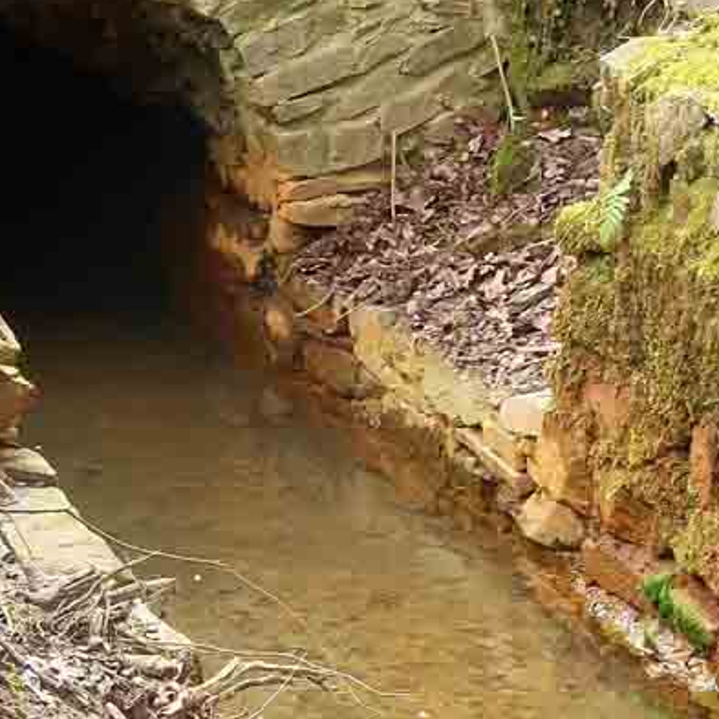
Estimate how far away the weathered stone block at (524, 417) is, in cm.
566.0
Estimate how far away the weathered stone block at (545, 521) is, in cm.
544.1
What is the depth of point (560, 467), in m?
5.324
